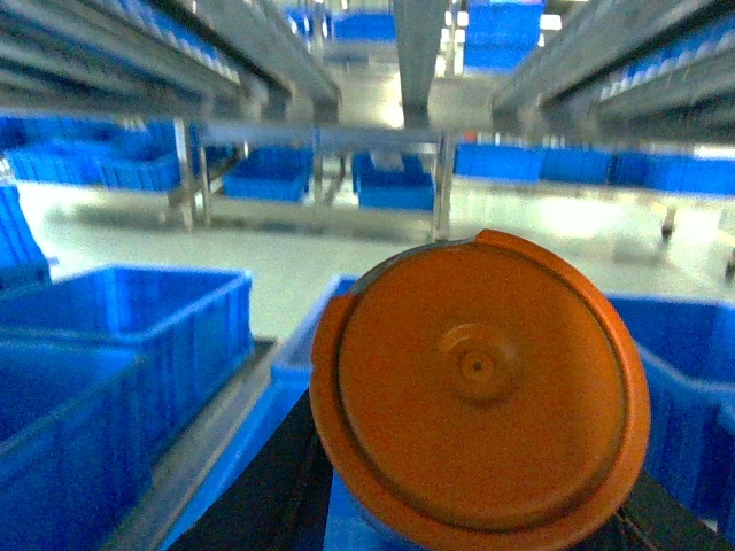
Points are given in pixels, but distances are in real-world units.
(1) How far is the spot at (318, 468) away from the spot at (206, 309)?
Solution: 698 mm
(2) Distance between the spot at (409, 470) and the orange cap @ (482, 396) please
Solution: 14 mm
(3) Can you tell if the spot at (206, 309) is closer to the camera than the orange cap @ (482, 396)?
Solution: nope
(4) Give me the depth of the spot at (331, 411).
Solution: 65 mm
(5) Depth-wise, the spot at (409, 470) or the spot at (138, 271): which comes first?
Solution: the spot at (409, 470)
